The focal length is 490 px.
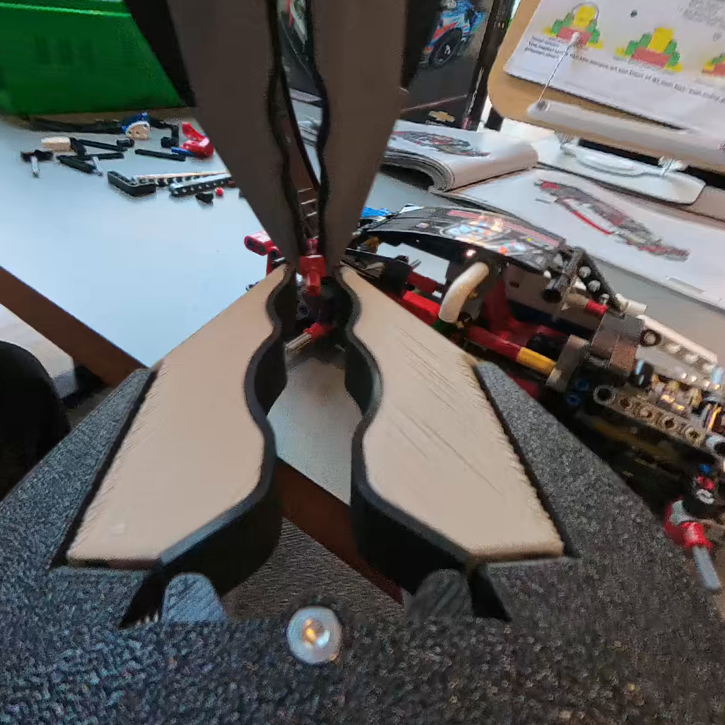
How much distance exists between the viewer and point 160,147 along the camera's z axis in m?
0.47

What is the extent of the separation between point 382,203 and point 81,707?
0.43 meters

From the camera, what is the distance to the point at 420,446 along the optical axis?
81 millimetres

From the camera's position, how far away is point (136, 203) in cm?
35.5

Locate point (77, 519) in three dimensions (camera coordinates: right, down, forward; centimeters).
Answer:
(-3.9, 2.1, 6.6)

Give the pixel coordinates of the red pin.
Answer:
[310,262]

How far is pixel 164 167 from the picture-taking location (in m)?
0.42

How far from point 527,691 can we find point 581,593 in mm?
17

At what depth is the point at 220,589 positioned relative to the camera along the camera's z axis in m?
0.07

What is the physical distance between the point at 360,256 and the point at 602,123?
1.572 feet

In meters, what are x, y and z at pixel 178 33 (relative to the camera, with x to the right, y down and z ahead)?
(-0.048, -0.086, 0.117)

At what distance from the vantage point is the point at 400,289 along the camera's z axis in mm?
208

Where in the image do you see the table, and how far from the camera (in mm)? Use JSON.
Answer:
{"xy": [51, 229], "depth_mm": 300}

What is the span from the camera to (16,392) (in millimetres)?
374

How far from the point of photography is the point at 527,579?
0.07 meters

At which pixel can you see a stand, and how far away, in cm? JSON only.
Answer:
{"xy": [537, 38], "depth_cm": 57.6}
